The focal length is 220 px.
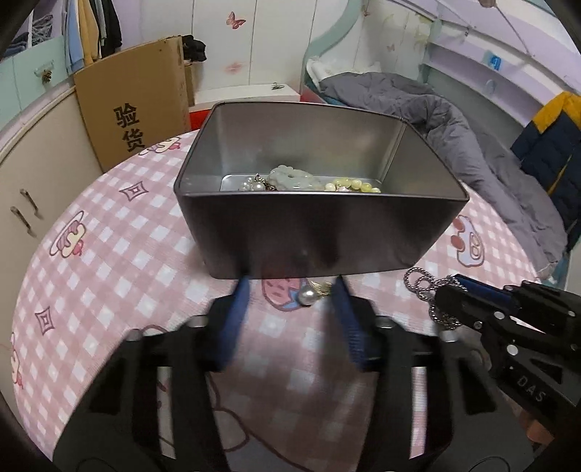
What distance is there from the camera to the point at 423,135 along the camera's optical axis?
918 millimetres

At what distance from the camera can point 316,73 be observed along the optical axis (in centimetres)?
123.5

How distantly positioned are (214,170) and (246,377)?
0.123 metres

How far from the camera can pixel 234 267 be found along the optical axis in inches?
4.54

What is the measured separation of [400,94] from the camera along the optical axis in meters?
1.020

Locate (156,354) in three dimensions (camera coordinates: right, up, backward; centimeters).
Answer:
(-5.0, -4.8, -6.1)

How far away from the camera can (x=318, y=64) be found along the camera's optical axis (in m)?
1.259

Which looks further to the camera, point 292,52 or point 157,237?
point 292,52

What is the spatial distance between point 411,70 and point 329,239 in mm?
2230

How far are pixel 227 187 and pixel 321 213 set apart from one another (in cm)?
10.1

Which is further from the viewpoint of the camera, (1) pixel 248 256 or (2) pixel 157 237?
(2) pixel 157 237

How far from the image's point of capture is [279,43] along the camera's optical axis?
1.147 meters

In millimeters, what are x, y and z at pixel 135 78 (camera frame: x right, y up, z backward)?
(-572, 533, -538)

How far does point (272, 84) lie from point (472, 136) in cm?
127.3

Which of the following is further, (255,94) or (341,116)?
(255,94)

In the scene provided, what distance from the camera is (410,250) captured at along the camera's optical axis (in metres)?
0.120

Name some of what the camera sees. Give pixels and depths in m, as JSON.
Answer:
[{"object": "pale green carved pendant", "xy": [294, 178], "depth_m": 0.167}, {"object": "gold clasp", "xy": [307, 295], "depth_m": 0.121}]

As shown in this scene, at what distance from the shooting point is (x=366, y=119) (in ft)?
0.472
